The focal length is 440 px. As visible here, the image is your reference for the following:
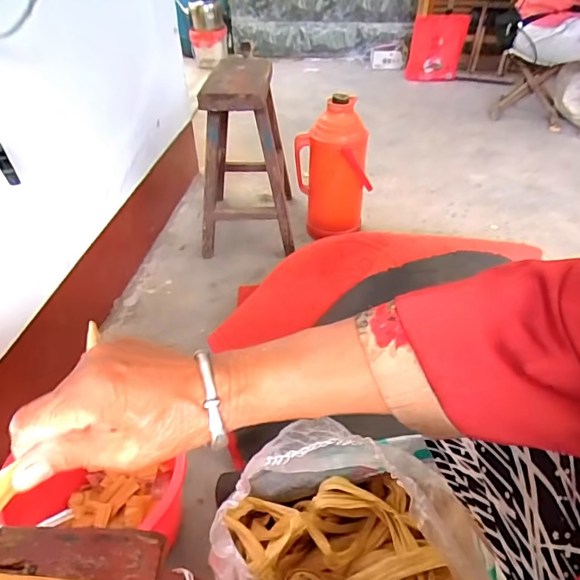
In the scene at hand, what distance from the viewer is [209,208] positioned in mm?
1169

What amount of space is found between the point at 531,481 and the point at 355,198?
1018 mm

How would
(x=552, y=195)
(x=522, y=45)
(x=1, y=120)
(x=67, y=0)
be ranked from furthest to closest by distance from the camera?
1. (x=522, y=45)
2. (x=552, y=195)
3. (x=67, y=0)
4. (x=1, y=120)

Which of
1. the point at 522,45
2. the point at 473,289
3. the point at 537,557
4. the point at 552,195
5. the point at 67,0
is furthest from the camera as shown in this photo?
the point at 522,45

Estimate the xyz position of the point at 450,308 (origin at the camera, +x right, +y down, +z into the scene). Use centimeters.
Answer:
(9.7, 1.1, 26.6)

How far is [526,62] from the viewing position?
2046 mm

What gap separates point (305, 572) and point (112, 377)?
424mm

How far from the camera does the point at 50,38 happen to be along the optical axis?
1.163 metres

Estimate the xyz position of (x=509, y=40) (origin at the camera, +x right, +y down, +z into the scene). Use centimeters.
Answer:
(98.2, -111.6, 196.8)

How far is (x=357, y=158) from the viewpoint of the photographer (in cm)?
117.9

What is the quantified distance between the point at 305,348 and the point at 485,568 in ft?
1.275

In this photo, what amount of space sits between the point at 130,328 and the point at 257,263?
38.2 centimetres

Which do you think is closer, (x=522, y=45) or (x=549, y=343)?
(x=549, y=343)

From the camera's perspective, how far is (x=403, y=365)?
26.3 centimetres

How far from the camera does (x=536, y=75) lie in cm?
209.1

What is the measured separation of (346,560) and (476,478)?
250 millimetres

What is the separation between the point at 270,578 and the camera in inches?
19.15

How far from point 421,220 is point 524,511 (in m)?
1.140

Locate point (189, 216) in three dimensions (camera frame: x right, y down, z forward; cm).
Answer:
(-32.4, -23.7, 141.7)

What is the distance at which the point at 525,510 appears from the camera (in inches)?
13.43

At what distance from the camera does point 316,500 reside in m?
0.549

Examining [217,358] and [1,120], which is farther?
[1,120]

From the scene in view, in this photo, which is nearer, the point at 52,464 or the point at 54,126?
the point at 52,464
